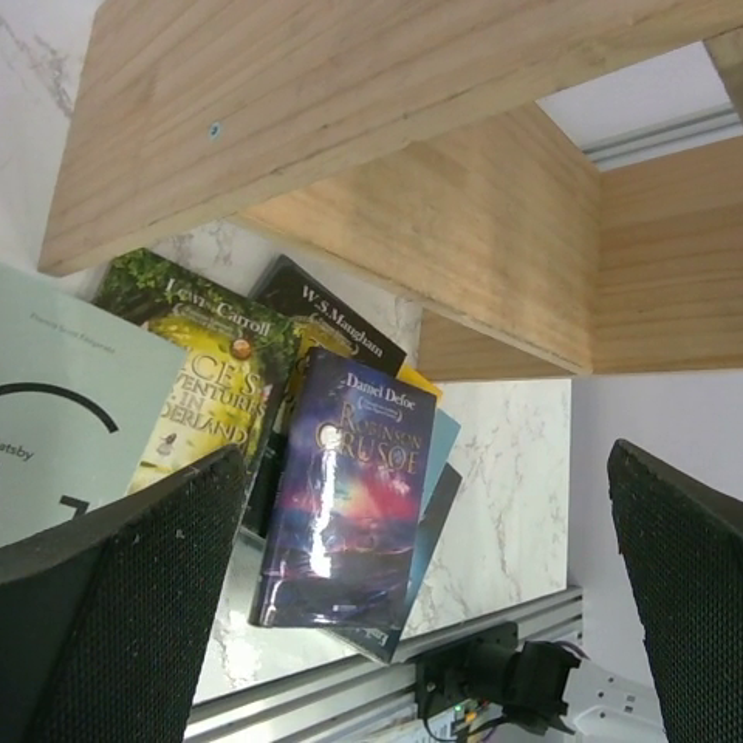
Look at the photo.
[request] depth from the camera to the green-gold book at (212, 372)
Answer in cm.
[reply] roughly 45.7 centimetres
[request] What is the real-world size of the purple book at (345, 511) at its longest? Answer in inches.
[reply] roughly 8.4 inches
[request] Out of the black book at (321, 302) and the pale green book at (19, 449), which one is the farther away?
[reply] the black book
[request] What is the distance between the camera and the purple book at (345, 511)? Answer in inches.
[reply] roughly 19.7 inches
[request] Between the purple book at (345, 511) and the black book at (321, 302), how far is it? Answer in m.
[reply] roughly 0.186 metres
